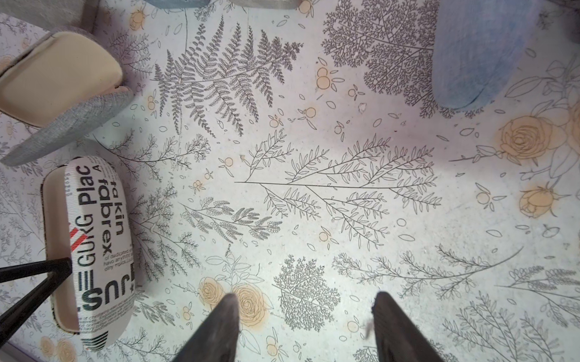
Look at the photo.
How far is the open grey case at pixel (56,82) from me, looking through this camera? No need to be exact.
10 in or so.
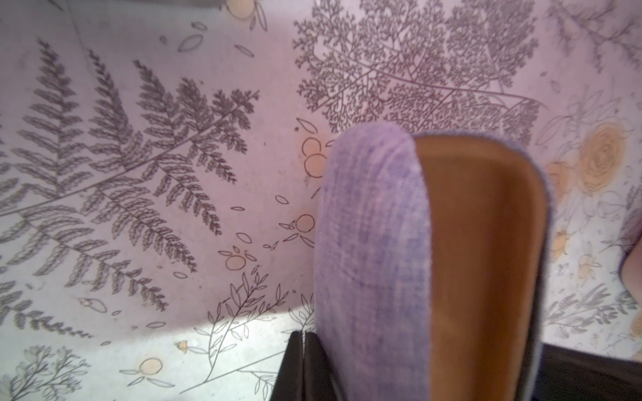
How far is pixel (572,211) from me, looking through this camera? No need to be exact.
6 in or so.
